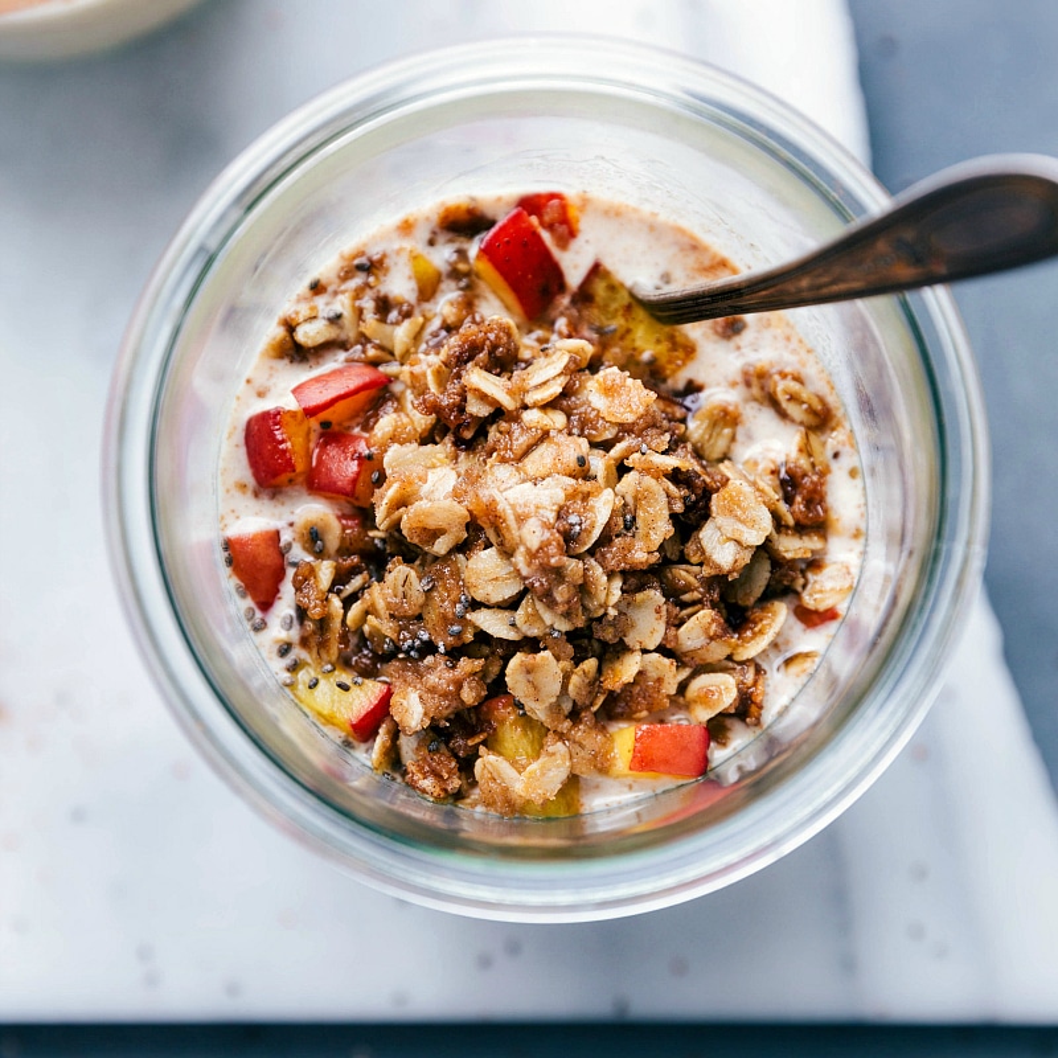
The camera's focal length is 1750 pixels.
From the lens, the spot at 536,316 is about 237 millimetres away.
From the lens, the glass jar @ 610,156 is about 239 millimetres away.
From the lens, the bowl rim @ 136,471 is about 223 millimetres away.
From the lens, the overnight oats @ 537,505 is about 214 millimetres away.
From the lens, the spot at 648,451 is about 222 millimetres away.
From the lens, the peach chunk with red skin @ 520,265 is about 235 millimetres away.
